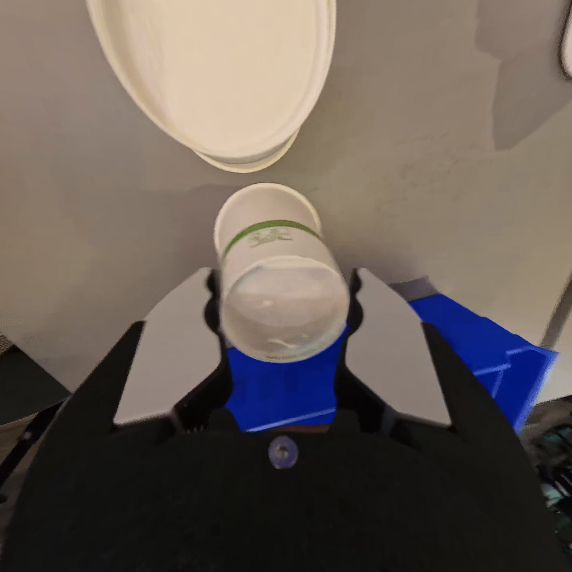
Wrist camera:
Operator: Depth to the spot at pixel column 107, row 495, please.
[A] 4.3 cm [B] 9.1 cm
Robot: [A]
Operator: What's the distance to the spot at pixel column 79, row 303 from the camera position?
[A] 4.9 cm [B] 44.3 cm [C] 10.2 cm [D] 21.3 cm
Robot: [D]
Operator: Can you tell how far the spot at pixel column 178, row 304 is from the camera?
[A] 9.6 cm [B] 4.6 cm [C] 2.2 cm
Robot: [A]
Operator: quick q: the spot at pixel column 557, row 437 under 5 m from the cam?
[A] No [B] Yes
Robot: [B]
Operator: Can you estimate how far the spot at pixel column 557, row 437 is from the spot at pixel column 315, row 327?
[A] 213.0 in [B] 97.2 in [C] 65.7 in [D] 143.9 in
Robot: [D]
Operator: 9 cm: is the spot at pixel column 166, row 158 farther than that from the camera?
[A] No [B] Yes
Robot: [B]
